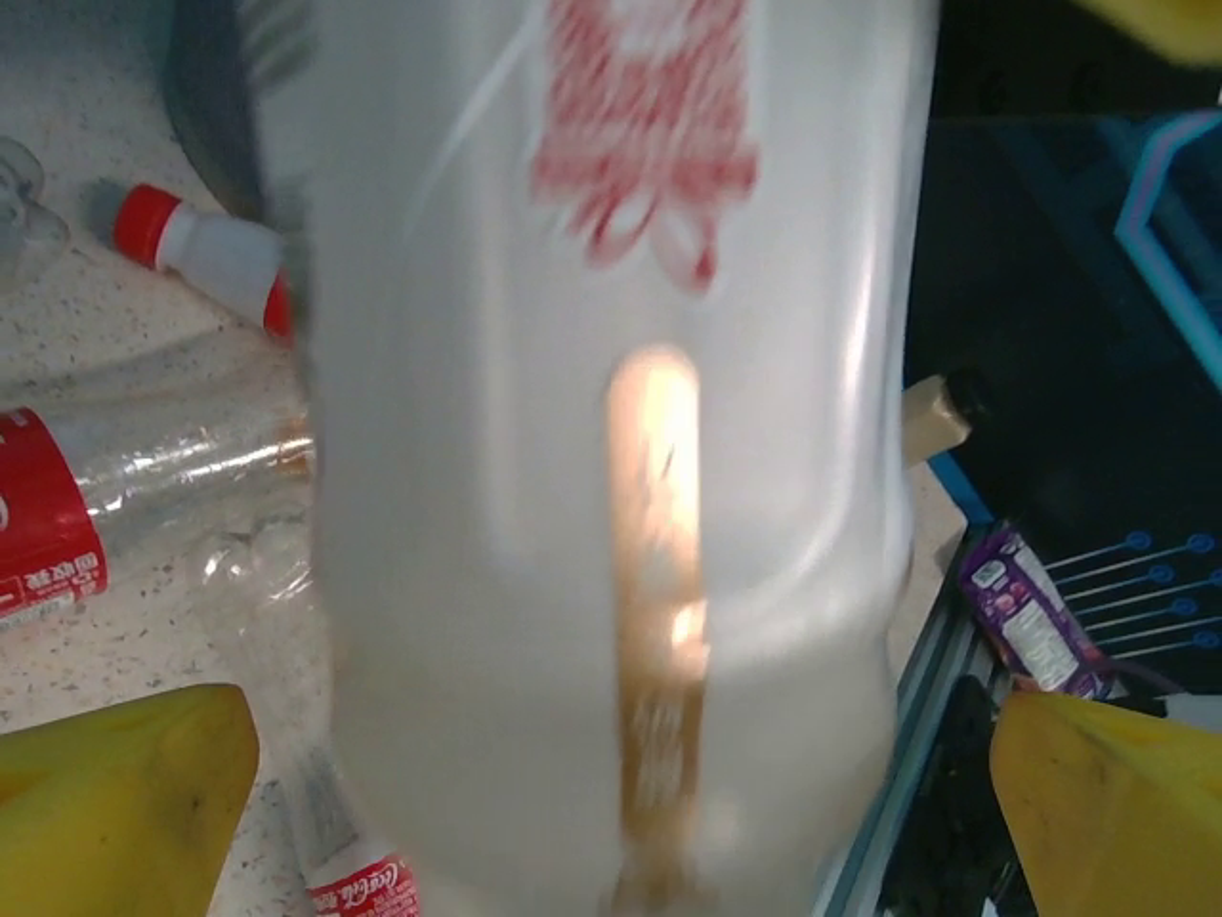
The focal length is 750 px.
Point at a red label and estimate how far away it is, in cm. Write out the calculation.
Location: (52, 562)
Endpoints: (53, 438), (53, 610)
Size in pixels = 610 − 438 = 172 px
True size ≈ 5.0 cm
Depth = focal length × true size ÷ size in pixels = 750 × 5.0 ÷ 172 = 21.8 cm
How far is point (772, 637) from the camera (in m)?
0.06
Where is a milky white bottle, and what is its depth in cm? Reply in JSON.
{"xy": [608, 234], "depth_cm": 5.2}
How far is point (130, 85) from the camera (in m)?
0.34
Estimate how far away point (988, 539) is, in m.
0.63
